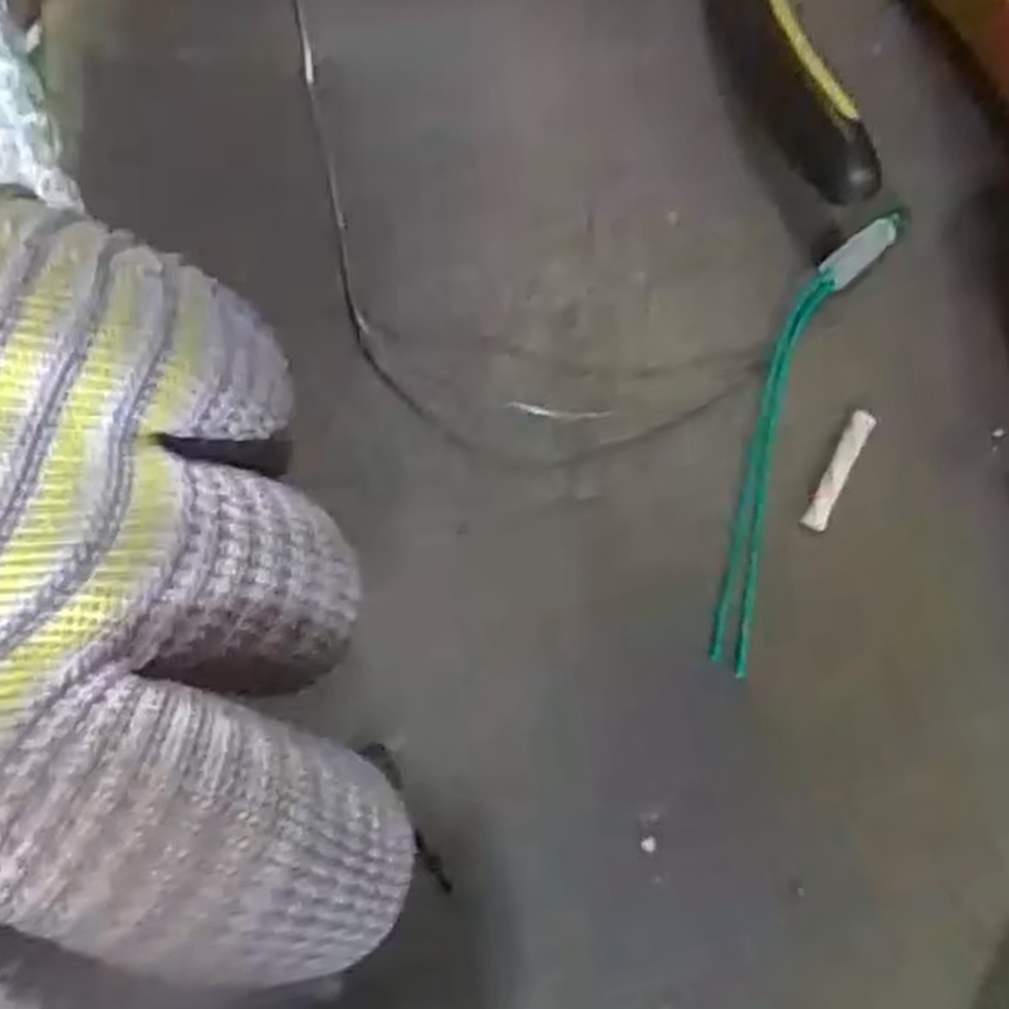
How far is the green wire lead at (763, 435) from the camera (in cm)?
22.5
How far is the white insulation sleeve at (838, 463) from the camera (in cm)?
22.2
